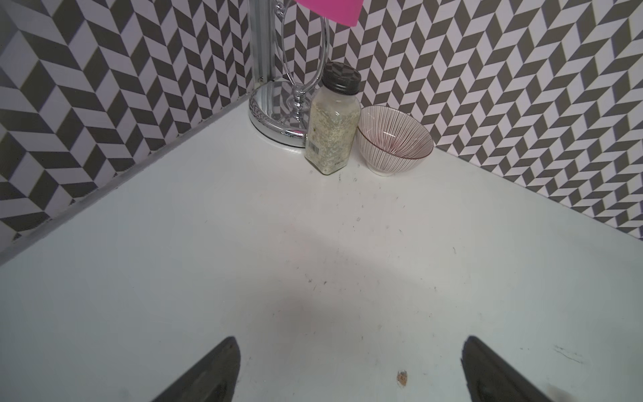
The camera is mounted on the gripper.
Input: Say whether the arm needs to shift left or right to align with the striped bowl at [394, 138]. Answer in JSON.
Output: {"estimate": "right"}
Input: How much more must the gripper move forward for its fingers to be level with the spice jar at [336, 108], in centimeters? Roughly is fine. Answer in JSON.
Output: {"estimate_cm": 21}
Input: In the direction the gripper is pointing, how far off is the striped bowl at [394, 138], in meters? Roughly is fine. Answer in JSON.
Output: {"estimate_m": 0.32}
